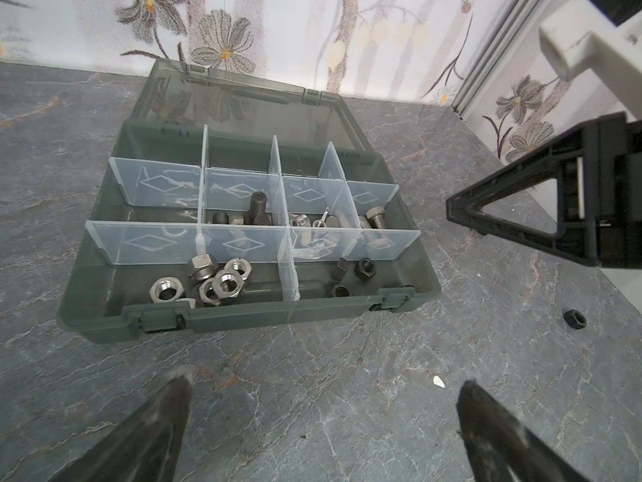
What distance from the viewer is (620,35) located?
133 mm

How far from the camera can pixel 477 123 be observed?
2.291ft

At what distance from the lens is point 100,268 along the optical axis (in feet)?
0.69

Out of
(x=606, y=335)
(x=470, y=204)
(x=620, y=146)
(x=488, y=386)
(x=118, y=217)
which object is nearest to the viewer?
(x=620, y=146)

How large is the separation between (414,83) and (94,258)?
68.7cm

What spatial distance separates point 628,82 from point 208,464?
324 millimetres

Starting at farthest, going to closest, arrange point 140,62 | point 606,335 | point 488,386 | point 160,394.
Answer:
1. point 140,62
2. point 606,335
3. point 488,386
4. point 160,394

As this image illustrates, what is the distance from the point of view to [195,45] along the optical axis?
0.42 metres

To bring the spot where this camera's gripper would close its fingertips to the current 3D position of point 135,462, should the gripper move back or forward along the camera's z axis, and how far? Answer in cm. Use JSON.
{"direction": "back", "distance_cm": 1.8}

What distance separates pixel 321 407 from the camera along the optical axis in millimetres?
221

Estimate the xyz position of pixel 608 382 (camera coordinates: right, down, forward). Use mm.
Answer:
(348, 159, 323)

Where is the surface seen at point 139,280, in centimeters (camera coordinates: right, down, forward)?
(-15.6, 3.1, 23.2)

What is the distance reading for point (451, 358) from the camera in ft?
0.92

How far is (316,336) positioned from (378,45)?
547 mm

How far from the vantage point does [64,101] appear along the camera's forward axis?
1.053 feet

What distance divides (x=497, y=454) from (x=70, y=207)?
345mm

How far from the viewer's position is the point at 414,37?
552 millimetres

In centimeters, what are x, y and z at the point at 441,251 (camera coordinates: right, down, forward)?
(16.5, 1.3, 36.5)

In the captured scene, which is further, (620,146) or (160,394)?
(620,146)

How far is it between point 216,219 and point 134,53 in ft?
1.07

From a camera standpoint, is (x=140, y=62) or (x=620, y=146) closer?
(x=620, y=146)

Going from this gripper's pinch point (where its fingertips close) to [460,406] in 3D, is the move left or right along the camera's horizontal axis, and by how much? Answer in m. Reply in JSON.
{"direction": "right", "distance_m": 0.046}

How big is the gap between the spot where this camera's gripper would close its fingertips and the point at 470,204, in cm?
14.1

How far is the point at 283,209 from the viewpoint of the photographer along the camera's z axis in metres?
0.25

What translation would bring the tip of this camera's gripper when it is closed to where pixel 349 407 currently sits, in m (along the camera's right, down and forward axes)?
(0.024, 0.081, 0.132)

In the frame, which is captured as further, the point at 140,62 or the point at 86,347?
the point at 140,62

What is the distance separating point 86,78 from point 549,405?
0.66 meters
